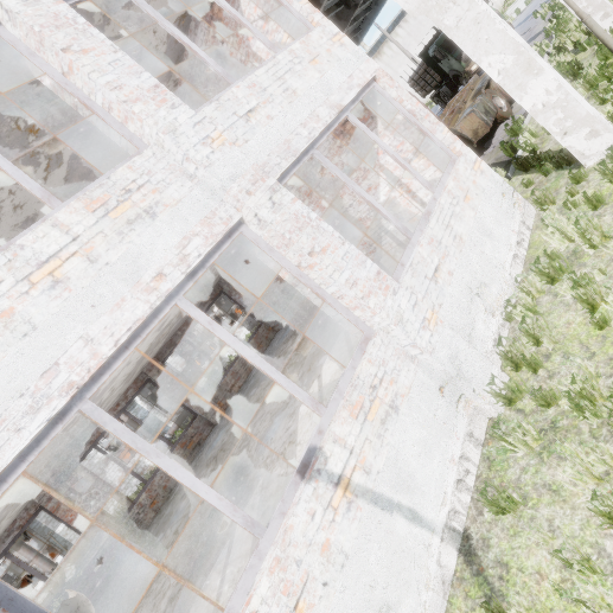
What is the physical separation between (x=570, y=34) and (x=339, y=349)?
14.0 m

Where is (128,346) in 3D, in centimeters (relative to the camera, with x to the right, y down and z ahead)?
(-169, 38, 350)

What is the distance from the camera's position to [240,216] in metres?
4.45

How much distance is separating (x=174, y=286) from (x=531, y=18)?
30.2m

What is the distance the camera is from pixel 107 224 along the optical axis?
367 cm

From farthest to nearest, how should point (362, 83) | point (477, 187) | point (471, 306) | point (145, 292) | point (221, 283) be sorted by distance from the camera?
1. point (221, 283)
2. point (477, 187)
3. point (362, 83)
4. point (471, 306)
5. point (145, 292)

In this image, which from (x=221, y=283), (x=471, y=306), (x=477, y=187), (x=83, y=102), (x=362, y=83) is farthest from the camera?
(x=221, y=283)

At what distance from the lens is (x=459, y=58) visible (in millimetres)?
21164

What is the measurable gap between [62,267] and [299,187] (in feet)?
23.7

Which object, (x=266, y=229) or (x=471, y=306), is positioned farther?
(x=471, y=306)

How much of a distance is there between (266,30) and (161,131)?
4670mm

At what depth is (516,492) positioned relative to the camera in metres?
3.97

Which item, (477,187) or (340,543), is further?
(477,187)

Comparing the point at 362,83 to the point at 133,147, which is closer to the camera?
the point at 133,147

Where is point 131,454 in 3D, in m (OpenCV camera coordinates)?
(-14.64, 12.26, 30.95)

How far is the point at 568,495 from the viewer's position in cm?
377

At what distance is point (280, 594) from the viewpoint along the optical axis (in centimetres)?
330

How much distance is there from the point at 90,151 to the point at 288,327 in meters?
8.74

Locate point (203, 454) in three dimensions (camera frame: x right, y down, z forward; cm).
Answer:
(-327, 463, 1186)

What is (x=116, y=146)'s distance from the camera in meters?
8.55

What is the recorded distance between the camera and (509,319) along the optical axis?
6104mm

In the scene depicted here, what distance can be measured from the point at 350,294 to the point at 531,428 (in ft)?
7.89

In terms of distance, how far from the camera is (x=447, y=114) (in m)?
14.0
